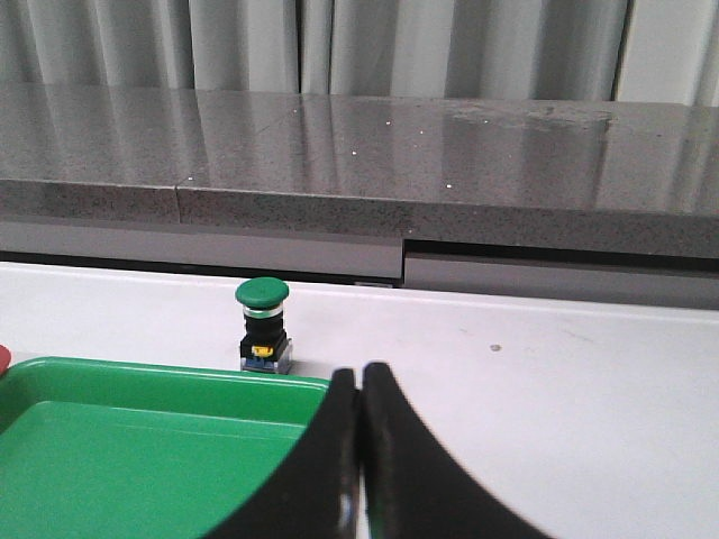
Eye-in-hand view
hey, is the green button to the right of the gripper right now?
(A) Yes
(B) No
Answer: B
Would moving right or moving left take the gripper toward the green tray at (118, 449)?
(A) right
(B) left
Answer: B
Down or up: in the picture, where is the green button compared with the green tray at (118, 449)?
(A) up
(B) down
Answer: A
